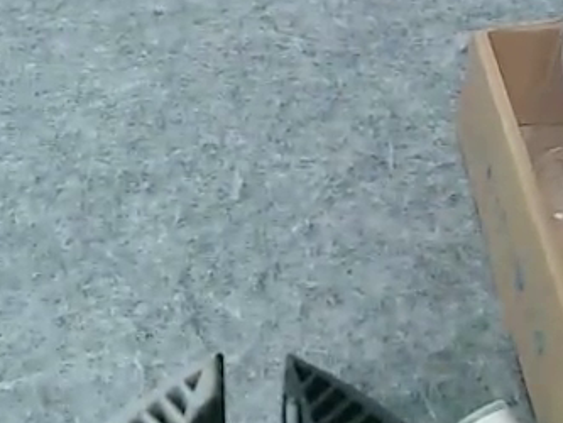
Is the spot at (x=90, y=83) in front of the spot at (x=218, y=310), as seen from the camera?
no
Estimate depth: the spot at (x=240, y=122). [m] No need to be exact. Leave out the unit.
0.34
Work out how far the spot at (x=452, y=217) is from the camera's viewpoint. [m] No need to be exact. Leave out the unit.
0.30
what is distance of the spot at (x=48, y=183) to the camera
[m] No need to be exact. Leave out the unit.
0.33
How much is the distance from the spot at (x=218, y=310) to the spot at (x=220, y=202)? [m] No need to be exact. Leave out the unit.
0.05
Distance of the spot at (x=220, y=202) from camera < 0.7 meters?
yes
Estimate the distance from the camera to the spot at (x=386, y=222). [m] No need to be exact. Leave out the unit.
0.30
